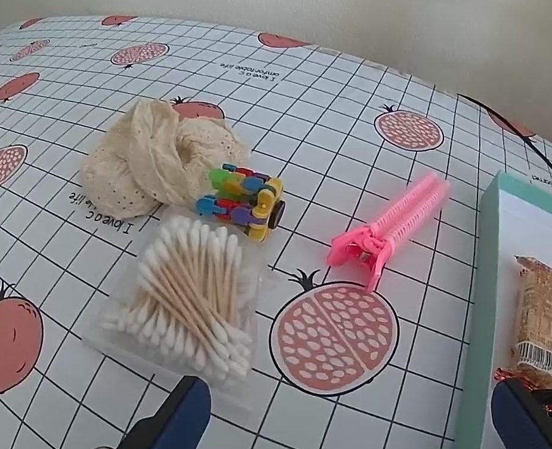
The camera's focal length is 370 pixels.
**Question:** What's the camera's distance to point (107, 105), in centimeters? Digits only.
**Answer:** 31.7

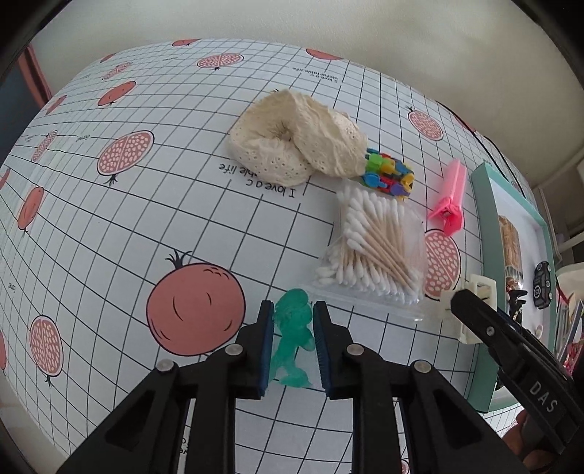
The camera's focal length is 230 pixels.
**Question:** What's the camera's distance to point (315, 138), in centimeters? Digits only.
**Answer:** 14.1

